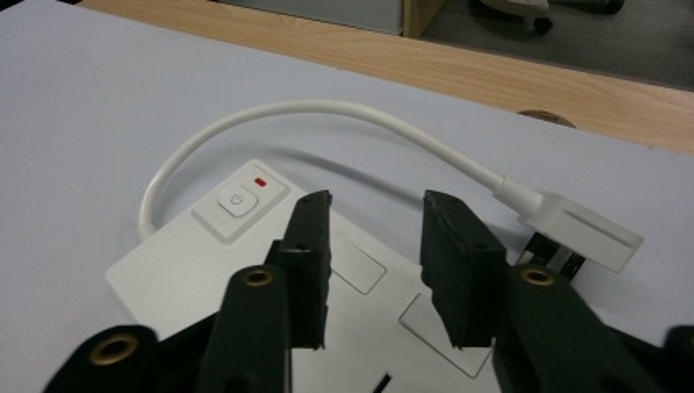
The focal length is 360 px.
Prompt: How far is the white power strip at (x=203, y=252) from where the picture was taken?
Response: Maybe 14.8 centimeters.

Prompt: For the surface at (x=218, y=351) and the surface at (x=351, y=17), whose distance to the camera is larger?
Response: The surface at (x=351, y=17).

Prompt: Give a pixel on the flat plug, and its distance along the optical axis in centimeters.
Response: (x=586, y=234), 13.1 centimeters

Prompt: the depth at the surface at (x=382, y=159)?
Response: Approximately 20.8 centimeters.

